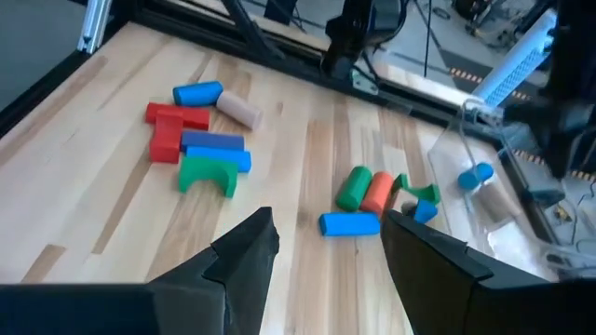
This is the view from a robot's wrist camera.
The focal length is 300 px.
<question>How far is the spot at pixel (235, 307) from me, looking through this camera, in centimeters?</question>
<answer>6.3</answer>
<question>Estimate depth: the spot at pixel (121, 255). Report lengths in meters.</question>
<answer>0.274</answer>
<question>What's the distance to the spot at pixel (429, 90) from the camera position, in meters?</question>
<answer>0.665</answer>
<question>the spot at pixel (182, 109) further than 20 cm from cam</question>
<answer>Yes</answer>
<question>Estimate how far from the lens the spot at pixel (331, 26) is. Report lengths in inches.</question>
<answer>19.7</answer>
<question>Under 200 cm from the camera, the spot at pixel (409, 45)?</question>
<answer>No</answer>
